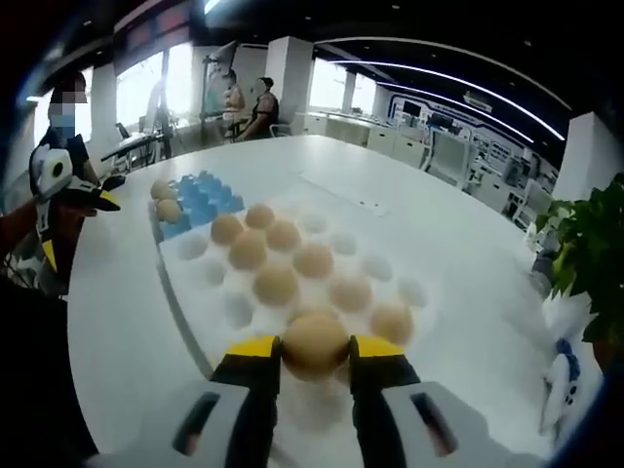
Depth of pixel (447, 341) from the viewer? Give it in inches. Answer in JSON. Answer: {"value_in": 7.3}
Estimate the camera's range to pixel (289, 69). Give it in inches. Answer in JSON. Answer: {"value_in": 124.4}
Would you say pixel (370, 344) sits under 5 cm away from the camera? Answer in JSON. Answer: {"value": false}
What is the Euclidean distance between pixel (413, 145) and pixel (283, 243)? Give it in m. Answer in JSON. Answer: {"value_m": 2.567}
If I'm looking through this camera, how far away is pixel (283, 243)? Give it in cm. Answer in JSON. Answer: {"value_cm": 23.6}
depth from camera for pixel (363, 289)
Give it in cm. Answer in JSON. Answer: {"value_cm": 18.6}
